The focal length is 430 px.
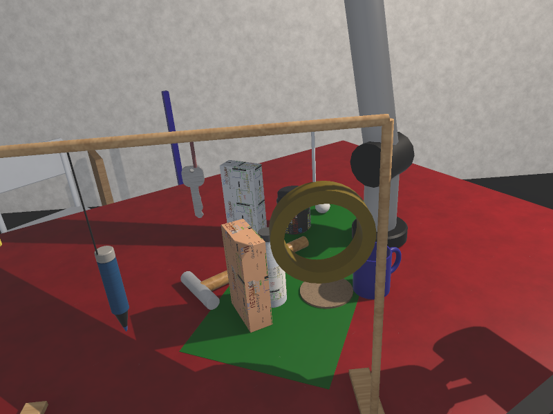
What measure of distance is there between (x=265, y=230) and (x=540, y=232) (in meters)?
0.64

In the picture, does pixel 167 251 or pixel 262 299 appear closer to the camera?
pixel 262 299

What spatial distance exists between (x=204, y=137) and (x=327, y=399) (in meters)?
0.42

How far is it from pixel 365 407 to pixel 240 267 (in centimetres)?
26.8

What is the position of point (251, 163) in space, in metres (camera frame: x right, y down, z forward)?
(-0.055, -0.097, 0.967)

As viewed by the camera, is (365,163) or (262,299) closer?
(262,299)

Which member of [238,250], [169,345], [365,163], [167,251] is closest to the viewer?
[238,250]

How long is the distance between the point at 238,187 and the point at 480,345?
0.57 metres

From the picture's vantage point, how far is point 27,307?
83.5 centimetres

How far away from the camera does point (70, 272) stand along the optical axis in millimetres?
936

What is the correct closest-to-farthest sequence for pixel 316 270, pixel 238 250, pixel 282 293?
pixel 316 270
pixel 238 250
pixel 282 293

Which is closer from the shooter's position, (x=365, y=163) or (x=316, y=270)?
(x=316, y=270)

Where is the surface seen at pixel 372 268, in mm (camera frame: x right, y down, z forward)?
(169, 109, 758)

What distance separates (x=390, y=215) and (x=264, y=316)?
0.37m

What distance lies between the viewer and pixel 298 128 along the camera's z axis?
38.2cm

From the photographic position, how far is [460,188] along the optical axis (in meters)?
1.20

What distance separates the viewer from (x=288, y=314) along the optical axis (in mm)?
765

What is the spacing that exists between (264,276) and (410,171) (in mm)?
803

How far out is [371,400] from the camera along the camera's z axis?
54.4cm

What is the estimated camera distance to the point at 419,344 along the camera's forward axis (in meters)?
0.68

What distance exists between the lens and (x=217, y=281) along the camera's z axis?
835 mm

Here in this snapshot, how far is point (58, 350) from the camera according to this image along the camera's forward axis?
2.371 ft

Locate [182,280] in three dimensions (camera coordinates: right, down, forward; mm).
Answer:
(-188, 147, 855)
